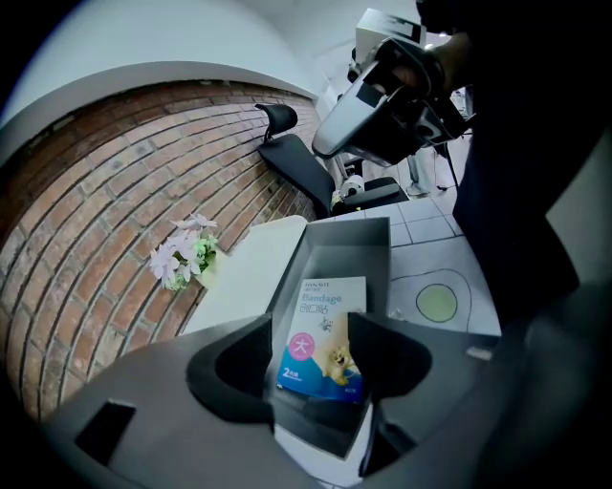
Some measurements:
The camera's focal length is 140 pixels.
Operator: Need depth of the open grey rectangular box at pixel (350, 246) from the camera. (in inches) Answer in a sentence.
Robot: The camera is separated from the open grey rectangular box at pixel (350, 246) by 9.1 in.
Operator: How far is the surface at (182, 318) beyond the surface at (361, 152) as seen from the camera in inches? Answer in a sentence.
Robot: Relative to the camera, the surface at (182, 318) is deeper than the surface at (361, 152) by 6.3 in.
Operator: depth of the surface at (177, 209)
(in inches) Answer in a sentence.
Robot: The picture puts the surface at (177, 209) at a depth of 13.3 in.
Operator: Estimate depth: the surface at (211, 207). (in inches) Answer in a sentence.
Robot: Seen from the camera, the surface at (211, 207) lies at a depth of 17.3 in.
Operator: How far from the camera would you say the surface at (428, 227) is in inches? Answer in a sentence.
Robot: The surface at (428, 227) lies at roughly 7.6 in from the camera.
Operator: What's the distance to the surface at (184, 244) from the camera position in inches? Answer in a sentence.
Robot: Along the camera's viewing axis, the surface at (184, 244) is 9.6 in out.
